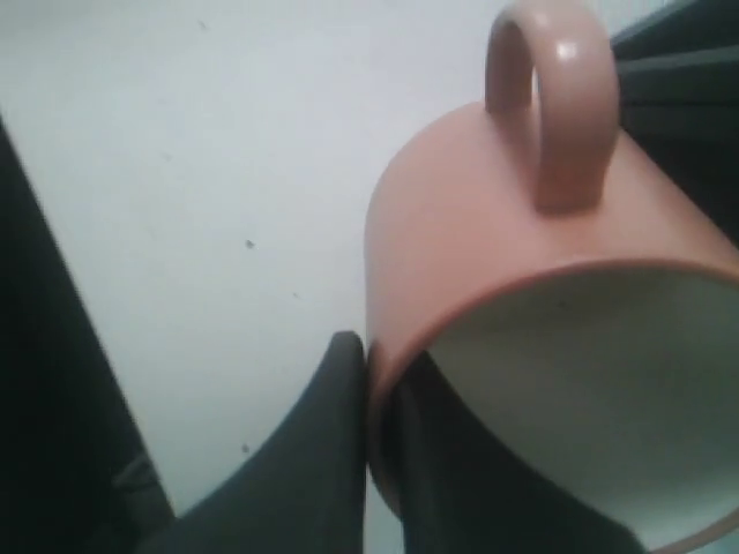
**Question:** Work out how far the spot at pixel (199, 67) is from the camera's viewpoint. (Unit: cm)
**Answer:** 22 cm.

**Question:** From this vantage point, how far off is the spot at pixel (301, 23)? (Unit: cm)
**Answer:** 22 cm.

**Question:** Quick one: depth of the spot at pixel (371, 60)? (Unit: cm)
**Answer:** 22 cm.

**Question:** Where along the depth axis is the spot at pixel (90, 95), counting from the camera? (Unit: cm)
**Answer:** 21 cm.

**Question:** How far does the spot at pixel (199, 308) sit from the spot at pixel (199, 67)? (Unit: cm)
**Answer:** 9 cm.

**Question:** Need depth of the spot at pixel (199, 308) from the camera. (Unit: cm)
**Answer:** 23 cm.

